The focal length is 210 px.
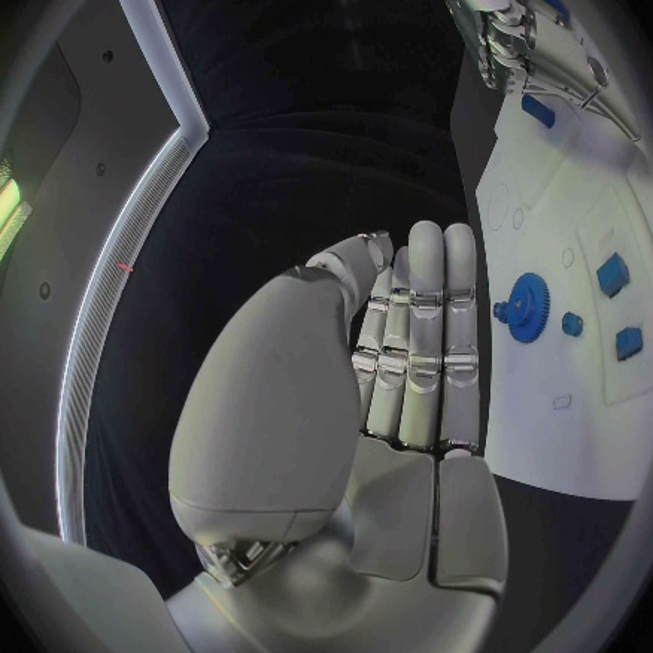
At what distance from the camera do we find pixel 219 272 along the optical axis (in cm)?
72.0

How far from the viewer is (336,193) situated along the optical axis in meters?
0.757

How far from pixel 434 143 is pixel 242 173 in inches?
40.07

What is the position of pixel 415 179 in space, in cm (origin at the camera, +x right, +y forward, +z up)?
(38.8, 74.2, 51.0)

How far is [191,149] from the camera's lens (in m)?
0.999

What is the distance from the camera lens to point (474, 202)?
289 millimetres

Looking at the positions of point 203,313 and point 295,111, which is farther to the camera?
point 295,111

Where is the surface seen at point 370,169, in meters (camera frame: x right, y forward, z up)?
(0.196, 0.780, 0.557)

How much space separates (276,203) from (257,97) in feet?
2.847

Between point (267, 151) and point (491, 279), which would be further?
point (267, 151)

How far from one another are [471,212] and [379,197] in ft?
1.627

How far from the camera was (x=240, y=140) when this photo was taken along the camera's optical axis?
38.65 inches

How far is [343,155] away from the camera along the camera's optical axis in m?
0.821

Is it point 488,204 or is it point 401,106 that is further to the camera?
point 401,106

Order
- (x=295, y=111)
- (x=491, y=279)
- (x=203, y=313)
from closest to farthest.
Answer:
(x=491, y=279) → (x=203, y=313) → (x=295, y=111)

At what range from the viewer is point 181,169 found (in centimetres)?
96.3

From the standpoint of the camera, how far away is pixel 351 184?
2.507ft

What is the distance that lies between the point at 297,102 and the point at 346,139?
47.7cm

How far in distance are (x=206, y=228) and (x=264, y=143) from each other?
0.526 meters

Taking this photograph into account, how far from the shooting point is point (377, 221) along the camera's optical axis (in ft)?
2.293

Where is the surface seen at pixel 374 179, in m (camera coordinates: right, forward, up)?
(0.207, 0.760, 0.499)

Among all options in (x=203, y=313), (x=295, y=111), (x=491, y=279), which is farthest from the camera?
(x=295, y=111)

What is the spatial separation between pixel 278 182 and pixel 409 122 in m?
0.801
